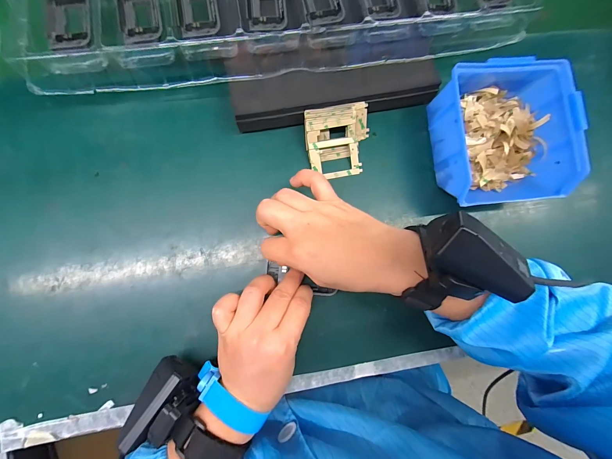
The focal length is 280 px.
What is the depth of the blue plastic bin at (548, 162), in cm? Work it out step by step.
Opposite edges: (428, 127), (588, 127)
Actual size ≈ 16.9 cm
Size in the image = 588 - 428 = 160 px
Depth = focal length × actual size / size in the image = 280 × 16.9 / 160 = 29.6 cm
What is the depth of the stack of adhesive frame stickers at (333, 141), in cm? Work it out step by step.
Opposite edges: (336, 105), (336, 178)
Actual size ≈ 7.9 cm
Size in the image = 178 - 105 = 73 px
Depth = focal length × actual size / size in the image = 280 × 7.9 / 73 = 30.3 cm
